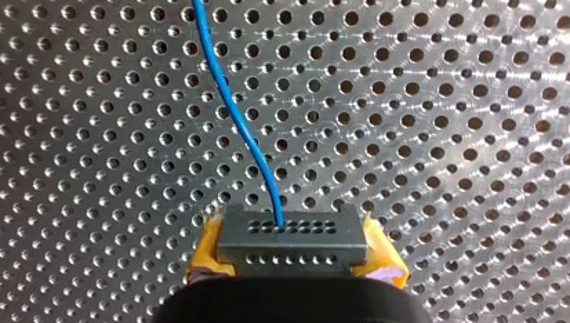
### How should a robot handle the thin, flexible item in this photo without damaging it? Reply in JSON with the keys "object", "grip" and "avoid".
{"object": "blue cable", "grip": "hold it gently but firmly, close to the end being worked on", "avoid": "yanking it, bending it sharply or pinching it hard"}

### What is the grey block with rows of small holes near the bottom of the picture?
It looks like a plastic connector or terminal block, though its exact type isn't clear.

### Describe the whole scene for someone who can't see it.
A shiny metal surface covered in round holes fills the background. A blue cable runs down from the top edge to a grey block with rows of holes, which has yellow-orange pieces on both sides. A dark, rounded shape sits in front of the block at the bottom edge.

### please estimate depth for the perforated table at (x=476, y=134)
10 in

